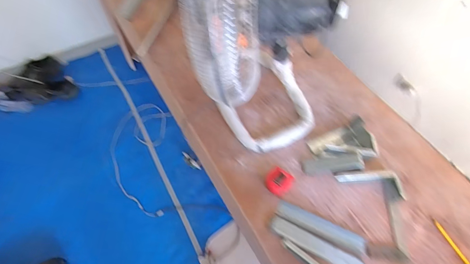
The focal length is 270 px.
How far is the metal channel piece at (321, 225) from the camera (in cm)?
68.0
